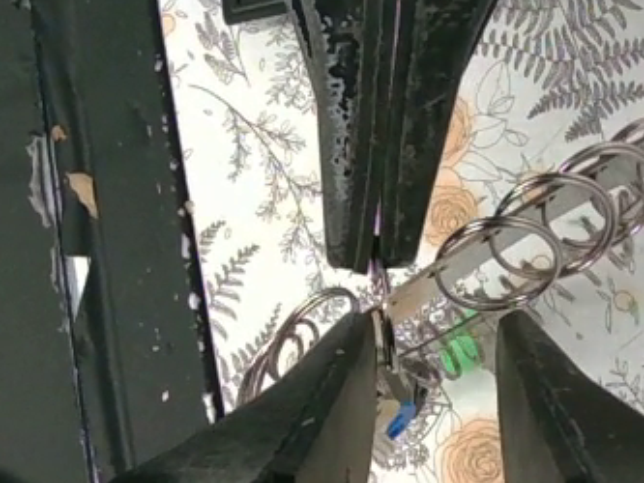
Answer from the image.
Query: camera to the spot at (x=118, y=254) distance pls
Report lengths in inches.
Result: roughly 15.8 inches
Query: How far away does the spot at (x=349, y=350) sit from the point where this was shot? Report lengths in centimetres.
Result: roughly 12.1 centimetres
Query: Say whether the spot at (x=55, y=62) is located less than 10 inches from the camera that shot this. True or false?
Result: false
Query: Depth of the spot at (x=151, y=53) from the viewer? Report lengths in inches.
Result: roughly 16.1 inches
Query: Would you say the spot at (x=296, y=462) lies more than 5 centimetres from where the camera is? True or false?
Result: true
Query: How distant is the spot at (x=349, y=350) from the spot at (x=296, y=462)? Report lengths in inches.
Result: roughly 1.6 inches
